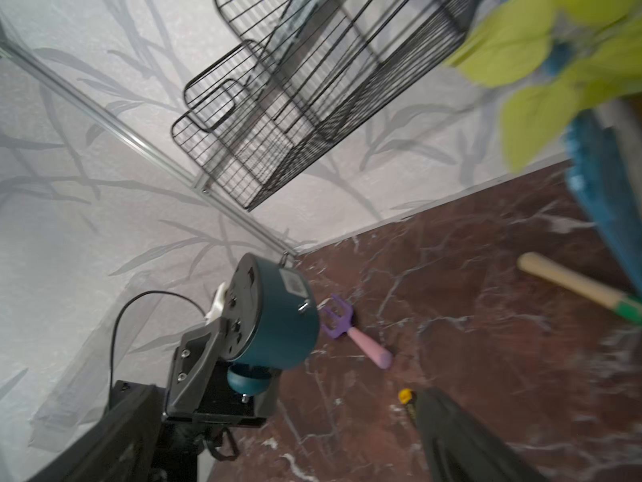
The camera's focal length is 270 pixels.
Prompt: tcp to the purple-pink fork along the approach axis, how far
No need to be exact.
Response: Roughly 29cm

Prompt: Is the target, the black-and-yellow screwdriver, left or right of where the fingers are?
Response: Right

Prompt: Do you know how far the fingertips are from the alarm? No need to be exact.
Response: Roughly 9cm

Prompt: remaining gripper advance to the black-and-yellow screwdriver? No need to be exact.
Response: Roughly 17cm

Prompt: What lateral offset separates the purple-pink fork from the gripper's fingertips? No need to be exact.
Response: Right by 13cm

